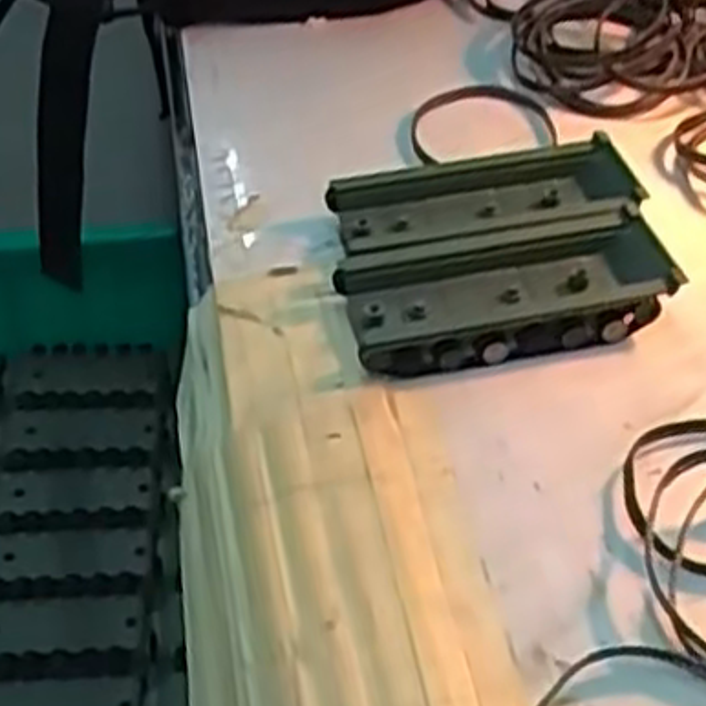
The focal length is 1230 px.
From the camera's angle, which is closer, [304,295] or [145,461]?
[304,295]

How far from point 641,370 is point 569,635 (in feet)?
0.33

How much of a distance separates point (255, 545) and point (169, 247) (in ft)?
1.25

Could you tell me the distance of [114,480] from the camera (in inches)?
25.41

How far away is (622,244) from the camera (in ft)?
1.30

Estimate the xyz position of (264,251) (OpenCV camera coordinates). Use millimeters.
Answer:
(-31, -35, 424)

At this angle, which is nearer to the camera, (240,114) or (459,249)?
(459,249)

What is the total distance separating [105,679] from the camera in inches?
21.66

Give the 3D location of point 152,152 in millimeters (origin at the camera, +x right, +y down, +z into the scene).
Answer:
(-173, -172, 1049)

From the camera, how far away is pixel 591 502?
13.19 inches

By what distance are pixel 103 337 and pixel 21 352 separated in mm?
52

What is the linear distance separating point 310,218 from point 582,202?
0.309 ft

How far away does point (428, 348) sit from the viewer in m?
0.37

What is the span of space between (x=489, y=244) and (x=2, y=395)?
38.1 centimetres

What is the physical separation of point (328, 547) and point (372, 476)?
1.02 inches

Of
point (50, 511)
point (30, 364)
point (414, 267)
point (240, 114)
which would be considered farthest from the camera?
point (30, 364)

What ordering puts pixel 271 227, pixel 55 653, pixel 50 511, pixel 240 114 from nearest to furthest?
1. pixel 271 227
2. pixel 240 114
3. pixel 55 653
4. pixel 50 511

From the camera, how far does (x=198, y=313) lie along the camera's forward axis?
41.2 centimetres

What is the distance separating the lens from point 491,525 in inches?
13.02

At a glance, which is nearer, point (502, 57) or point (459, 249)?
point (459, 249)

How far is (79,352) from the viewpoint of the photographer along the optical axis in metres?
0.71

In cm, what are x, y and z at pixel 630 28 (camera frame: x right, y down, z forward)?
(11.1, -13.1, 50.6)

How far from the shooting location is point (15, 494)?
64.0cm
